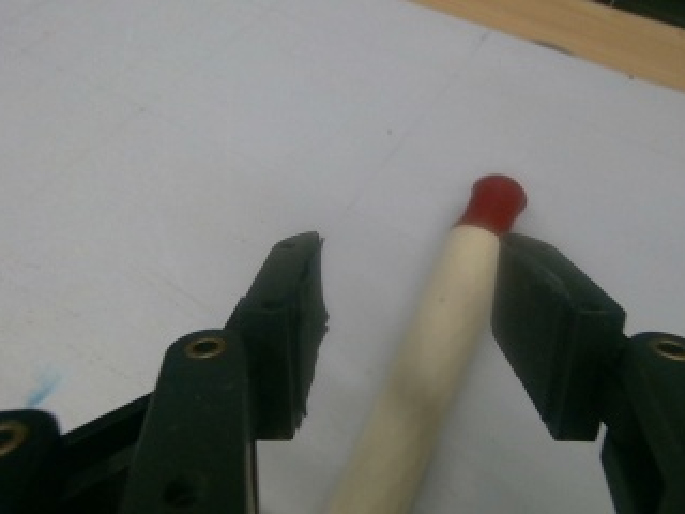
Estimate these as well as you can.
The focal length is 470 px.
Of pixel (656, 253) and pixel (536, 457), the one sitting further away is pixel (656, 253).
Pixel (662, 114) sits 216 mm from the camera.
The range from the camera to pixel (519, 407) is 148 mm.
